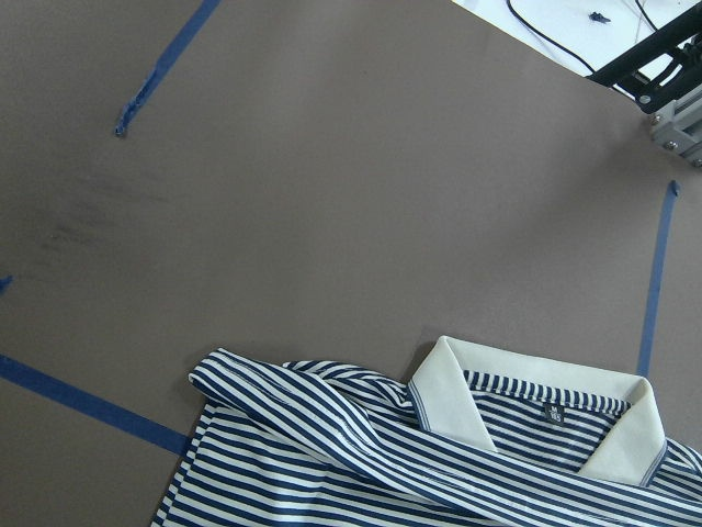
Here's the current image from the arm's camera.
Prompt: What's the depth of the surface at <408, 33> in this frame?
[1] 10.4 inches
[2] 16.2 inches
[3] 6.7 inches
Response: 2

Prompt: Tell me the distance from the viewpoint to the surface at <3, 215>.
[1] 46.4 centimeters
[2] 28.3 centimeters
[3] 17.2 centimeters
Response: 2

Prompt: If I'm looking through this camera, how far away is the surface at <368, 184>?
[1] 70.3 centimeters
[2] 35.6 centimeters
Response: 2

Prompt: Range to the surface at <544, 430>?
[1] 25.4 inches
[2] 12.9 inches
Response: 2

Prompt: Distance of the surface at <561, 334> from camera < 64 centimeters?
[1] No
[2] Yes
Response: 2

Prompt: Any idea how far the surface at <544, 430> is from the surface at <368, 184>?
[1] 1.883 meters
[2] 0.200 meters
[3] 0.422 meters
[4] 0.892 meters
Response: 2

